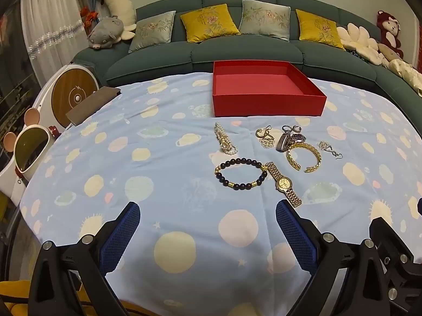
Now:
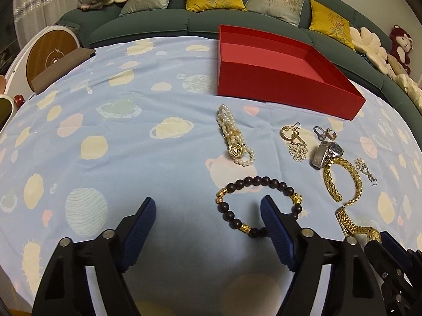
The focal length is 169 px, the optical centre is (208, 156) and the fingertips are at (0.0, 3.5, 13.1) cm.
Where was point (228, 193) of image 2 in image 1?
[221, 168]
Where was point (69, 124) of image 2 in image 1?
[117, 143]
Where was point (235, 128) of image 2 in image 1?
[224, 134]
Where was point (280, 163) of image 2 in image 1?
[254, 151]
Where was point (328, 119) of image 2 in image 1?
[295, 119]
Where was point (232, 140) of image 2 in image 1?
[223, 141]
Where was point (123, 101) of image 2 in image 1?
[154, 127]
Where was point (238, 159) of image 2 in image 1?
[227, 151]
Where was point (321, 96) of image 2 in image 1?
[290, 104]
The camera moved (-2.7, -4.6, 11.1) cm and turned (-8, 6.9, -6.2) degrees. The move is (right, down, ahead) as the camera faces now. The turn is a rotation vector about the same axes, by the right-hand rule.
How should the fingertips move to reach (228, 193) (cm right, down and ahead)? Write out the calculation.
Same point in image 1: (221, 168)
Lens distortion: small
With the camera's turn undone = (221, 168) rotated by (8, -6.9, 6.2) degrees = (201, 145)
Disparity in y = 145 - 193 = -48 px
Pixels from centre = 145 - 156 = -11 px
Depth = (focal length × move down - pixels from centre × move ahead) / disparity = (169 × (-4.6) - (-11) × 11.1) / (-48) = (-777.4 - (-122.1)) / (-48) = -655.3 / (-48) = 13.7 cm
Right of the camera = (x - centre x) × depth / focal length = (228 - 208) × 13.7 / 169 = 1.6 cm
Down from the camera = (y - centre y) × depth / focal length = (193 - 156) × 13.7 / 169 = 3.0 cm
Offset = (right, down, depth) - fingertips = (1.6, 3.0, 13.7) - (0.0, 3.5, 13.1) = (1.6, -0.5, 0.6) cm
If I closed now, would that point be between the fingertips? maybe
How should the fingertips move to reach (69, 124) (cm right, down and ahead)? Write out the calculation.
Same point in image 1: (117, 143)
Lens distortion: too large to triangulate
Estimated depth ≈ 17.2 cm
Right of the camera ≈ -19.4 cm
Down from the camera ≈ -4.5 cm
Offset = (right, down, depth) - fingertips = (-19.4, -4.5, 17.2) - (0.0, 3.5, 13.1) = (-19.4, -8.0, 4.1) cm
If I closed now, would that point be between the fingertips? no
